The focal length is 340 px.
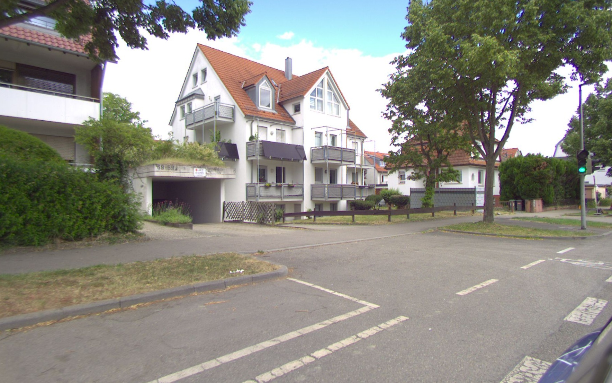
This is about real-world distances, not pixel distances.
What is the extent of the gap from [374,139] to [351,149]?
19.0 ft

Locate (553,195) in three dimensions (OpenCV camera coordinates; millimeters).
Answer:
(21105, 333, 30289)

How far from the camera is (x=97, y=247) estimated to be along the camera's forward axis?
743 centimetres

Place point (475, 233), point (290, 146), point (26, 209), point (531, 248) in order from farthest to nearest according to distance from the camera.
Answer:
1. point (290, 146)
2. point (475, 233)
3. point (531, 248)
4. point (26, 209)

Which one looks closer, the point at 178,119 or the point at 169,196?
the point at 169,196

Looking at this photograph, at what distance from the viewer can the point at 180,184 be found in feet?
69.2

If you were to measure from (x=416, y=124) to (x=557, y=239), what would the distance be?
948 cm

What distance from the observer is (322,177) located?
1068 inches

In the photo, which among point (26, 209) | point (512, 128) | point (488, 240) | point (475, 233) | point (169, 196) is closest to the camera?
point (26, 209)

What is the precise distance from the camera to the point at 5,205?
6577mm

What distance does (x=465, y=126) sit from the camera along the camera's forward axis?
683 inches

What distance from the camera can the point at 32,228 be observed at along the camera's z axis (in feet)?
22.7

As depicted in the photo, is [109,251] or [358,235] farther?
[358,235]

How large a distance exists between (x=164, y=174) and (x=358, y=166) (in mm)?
20454

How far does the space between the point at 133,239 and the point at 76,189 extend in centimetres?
168

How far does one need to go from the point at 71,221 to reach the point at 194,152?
386 inches

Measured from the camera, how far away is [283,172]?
25866 mm

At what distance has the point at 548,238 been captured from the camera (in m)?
11.8

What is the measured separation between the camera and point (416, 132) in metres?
20.3

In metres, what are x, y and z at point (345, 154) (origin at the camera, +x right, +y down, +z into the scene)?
(3.02, -2.75, 26.51)

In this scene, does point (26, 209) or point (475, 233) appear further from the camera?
point (475, 233)

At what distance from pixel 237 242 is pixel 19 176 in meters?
4.92

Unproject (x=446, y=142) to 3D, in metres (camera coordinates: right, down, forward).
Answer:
(8.39, -2.80, 20.99)
